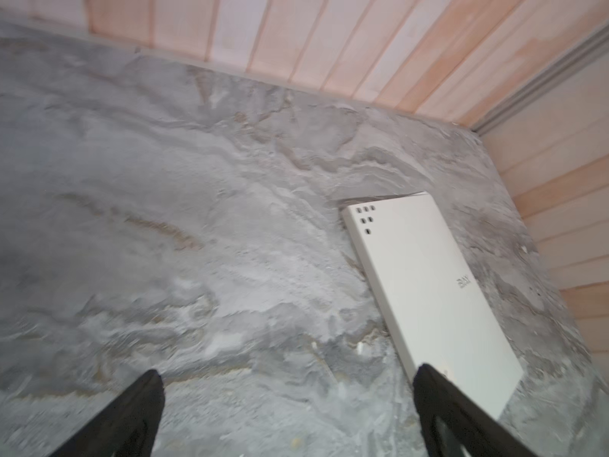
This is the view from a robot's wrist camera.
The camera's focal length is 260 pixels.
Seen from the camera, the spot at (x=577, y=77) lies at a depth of 63.9 cm.
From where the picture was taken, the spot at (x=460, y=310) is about 41.7 cm away.
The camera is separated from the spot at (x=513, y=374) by 42.6 cm.
